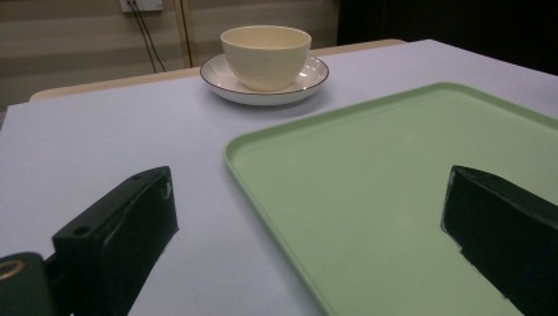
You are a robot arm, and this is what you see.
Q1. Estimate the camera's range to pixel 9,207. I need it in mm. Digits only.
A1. 230

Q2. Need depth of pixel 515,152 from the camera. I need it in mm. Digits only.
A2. 307

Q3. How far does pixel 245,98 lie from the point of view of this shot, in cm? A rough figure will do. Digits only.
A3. 35

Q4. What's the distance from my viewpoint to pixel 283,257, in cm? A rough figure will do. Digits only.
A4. 20

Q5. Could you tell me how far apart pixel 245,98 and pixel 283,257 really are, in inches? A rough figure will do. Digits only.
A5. 8

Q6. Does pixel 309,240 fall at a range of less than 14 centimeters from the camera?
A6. no

